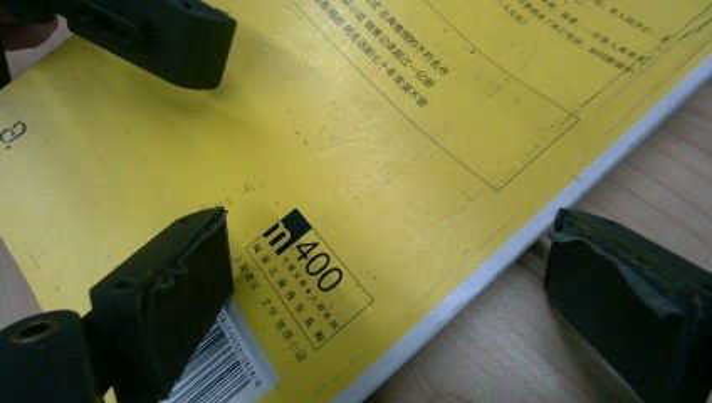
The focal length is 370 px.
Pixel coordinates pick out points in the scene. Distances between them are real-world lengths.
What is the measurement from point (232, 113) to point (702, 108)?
15.2cm

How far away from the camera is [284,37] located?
0.121m

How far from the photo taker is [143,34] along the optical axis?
0.091 metres

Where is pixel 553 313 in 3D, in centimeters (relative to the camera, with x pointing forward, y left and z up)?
(9.6, -5.2, -2.9)

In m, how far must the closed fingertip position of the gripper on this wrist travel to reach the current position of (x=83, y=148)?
0.096

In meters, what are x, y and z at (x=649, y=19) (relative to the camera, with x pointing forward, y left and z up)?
(0.113, -0.092, 0.057)

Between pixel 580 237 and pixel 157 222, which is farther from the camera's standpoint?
pixel 157 222

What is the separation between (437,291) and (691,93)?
9.2 centimetres

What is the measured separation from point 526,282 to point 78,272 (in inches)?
4.88

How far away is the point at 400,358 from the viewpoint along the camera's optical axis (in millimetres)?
90

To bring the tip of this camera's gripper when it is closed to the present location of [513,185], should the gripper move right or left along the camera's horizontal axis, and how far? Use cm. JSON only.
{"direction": "right", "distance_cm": 3.5}

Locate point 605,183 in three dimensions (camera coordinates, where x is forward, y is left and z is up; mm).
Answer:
(109, -75, 5)

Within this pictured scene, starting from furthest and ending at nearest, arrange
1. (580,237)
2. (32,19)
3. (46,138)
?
(46,138) → (32,19) → (580,237)

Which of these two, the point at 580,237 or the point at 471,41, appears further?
the point at 471,41

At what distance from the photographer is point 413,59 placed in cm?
10.8

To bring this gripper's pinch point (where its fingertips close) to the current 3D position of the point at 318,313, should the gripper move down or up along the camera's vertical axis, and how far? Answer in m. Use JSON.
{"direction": "down", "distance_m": 0.023}

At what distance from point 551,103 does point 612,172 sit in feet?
0.085

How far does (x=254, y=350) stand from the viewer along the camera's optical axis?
9.9 centimetres

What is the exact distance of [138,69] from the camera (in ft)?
0.437

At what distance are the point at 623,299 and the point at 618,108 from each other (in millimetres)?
66

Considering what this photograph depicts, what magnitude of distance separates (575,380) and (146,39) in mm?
135

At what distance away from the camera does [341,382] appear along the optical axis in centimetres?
9.1

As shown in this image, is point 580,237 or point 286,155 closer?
point 580,237

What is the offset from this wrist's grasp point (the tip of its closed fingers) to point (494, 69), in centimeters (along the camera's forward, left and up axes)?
(0.2, -3.5, 4.8)

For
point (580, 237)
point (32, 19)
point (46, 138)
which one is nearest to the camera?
point (580, 237)

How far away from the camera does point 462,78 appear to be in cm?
10.7

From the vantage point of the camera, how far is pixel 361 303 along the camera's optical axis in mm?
96
